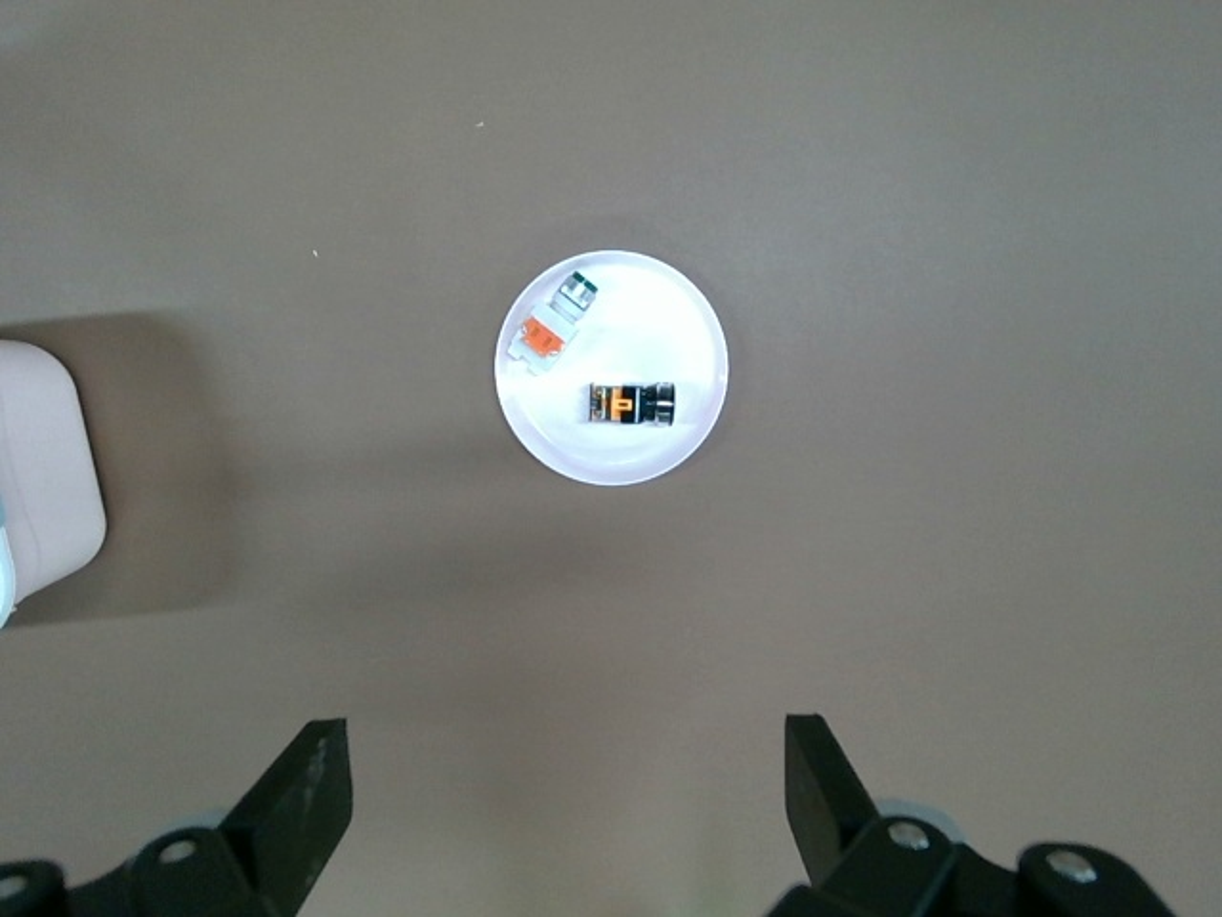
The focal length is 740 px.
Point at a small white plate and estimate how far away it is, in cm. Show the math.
Position in the image: (652, 329)
Edges: (495, 367), (728, 367)
Size in the image = 728 − 495 = 233 px
True size ≈ 18.4 cm
Depth = focal length × true size ÷ size in the image = 740 × 18.4 ÷ 233 = 58.4 cm
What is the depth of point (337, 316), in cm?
59.9
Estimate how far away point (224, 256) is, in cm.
59.4
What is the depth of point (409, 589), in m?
0.635
